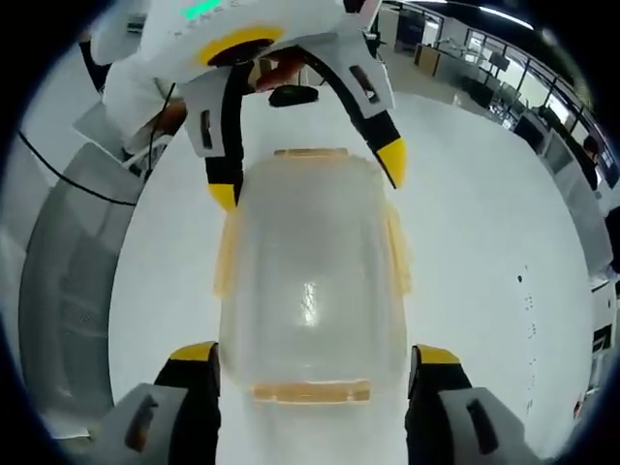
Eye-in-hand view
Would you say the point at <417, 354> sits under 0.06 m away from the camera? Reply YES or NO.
NO

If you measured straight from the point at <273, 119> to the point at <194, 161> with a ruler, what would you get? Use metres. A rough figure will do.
0.16 m

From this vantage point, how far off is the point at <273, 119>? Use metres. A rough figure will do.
0.31 m

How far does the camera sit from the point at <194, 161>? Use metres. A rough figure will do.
0.28 m

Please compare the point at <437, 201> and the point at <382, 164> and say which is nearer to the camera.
the point at <382, 164>

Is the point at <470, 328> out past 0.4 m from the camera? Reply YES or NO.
NO

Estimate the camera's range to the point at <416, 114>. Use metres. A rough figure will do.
0.33 m

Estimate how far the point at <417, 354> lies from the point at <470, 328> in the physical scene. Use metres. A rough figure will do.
0.14 m

